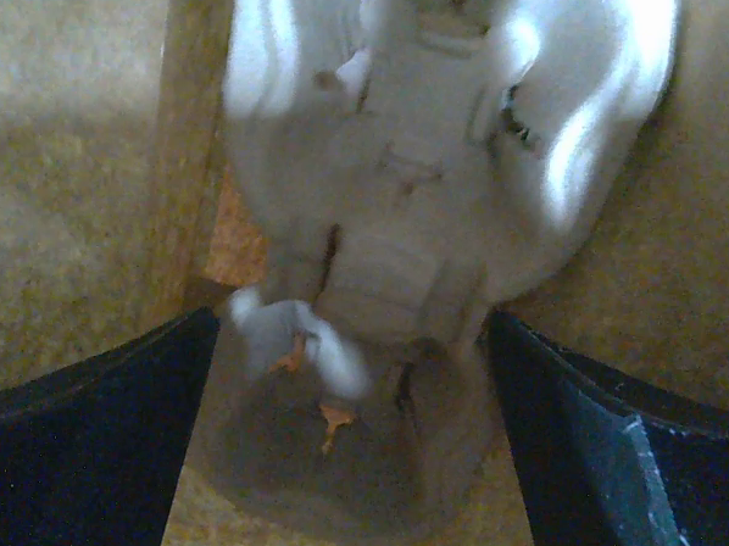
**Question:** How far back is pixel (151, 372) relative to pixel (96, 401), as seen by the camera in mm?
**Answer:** 21 mm

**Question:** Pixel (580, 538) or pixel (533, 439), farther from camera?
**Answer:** pixel (533, 439)

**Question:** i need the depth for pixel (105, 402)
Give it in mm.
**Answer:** 92 mm

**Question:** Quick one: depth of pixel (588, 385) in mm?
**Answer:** 90 mm

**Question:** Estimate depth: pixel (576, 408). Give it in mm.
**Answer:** 92 mm

